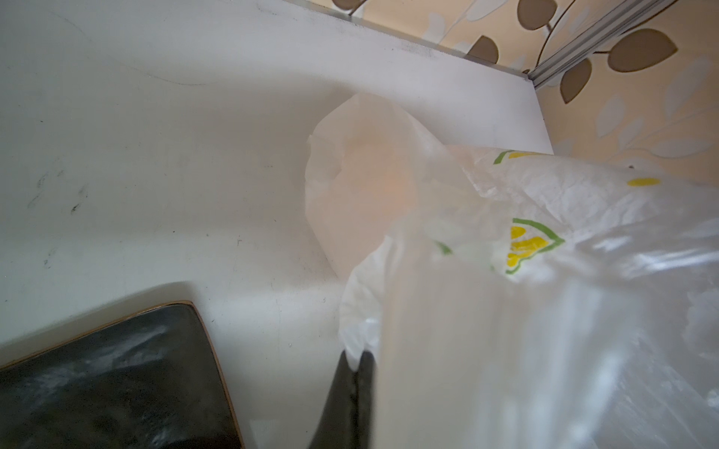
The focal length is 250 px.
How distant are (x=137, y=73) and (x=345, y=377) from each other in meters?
0.333

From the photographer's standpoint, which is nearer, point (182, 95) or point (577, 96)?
point (182, 95)

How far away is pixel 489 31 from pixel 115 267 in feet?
2.200

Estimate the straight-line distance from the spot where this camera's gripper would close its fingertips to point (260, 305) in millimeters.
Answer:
187

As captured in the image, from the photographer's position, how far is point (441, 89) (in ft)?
1.484

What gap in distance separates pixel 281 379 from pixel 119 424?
0.118 m

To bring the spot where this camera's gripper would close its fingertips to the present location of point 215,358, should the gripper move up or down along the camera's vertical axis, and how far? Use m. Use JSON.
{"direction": "down", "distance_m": 0.055}

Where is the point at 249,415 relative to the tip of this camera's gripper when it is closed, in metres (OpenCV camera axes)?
(-0.099, 0.112, 0.134)

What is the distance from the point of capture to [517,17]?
1.567ft

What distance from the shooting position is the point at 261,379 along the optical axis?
0.238 m

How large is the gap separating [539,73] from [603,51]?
0.113 metres

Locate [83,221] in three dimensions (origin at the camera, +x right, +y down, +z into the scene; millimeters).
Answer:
(-229, -3, 209)

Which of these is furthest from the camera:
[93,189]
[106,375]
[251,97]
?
[251,97]

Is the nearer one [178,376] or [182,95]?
[178,376]

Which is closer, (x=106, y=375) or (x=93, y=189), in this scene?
(x=106, y=375)

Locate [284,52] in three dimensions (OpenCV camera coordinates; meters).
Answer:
(-0.098, -0.211, 0.328)

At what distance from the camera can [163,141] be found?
246mm

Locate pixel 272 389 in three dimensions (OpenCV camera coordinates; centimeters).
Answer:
(-8.3, 14.8, 24.1)

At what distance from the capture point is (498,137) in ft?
1.621

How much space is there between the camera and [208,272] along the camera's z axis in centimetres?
23.8

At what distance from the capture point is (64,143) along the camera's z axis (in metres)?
0.214

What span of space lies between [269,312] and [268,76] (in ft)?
0.864

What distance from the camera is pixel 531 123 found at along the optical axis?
566mm

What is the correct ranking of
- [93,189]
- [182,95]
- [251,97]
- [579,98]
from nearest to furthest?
1. [93,189]
2. [182,95]
3. [251,97]
4. [579,98]

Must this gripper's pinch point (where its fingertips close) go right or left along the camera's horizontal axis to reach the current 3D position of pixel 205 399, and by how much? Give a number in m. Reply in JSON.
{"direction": "left", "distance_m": 0.125}

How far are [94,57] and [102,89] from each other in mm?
32

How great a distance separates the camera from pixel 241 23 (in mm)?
311
